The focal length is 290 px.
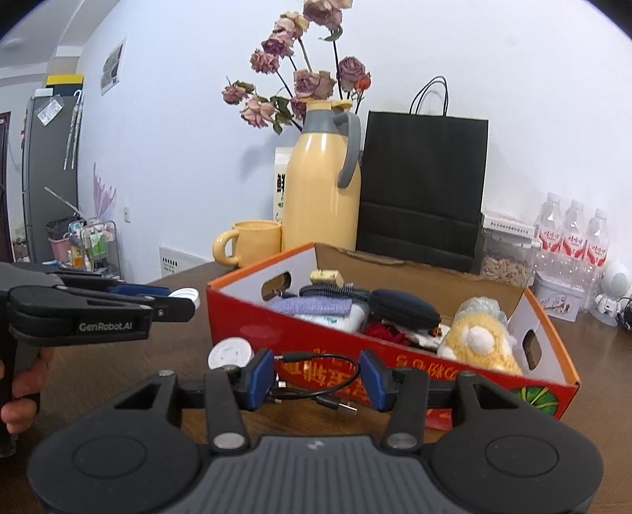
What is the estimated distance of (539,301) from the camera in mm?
430

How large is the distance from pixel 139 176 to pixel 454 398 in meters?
1.56

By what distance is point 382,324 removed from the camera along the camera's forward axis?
0.939ft

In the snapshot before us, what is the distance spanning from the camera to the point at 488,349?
194 millimetres

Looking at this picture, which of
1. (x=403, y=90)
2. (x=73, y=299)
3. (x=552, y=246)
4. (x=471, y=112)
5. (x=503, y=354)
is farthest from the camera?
(x=403, y=90)

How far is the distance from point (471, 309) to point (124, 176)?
5.574 feet

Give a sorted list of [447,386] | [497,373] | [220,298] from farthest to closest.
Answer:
[220,298] → [497,373] → [447,386]

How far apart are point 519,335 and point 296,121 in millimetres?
610

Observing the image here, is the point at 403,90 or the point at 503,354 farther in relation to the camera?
the point at 403,90

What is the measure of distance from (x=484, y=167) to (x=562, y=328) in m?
0.32

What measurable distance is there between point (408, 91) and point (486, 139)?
255 mm

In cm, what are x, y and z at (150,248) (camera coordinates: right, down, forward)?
(-82.2, -18.0, 127.9)

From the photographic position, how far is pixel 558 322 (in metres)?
0.40

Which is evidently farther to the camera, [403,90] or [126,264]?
[126,264]

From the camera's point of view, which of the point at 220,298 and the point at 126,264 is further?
the point at 126,264

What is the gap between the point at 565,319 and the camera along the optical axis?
0.40 meters

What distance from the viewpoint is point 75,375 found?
0.698 feet

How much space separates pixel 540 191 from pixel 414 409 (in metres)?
0.66

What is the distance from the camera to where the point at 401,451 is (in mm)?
52

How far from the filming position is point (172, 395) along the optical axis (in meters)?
0.07

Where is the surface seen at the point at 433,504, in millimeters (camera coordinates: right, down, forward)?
(20, 37, 36)

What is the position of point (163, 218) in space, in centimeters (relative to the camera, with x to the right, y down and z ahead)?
(-68.5, -29.6, 115.9)

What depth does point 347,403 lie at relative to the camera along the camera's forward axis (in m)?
0.23
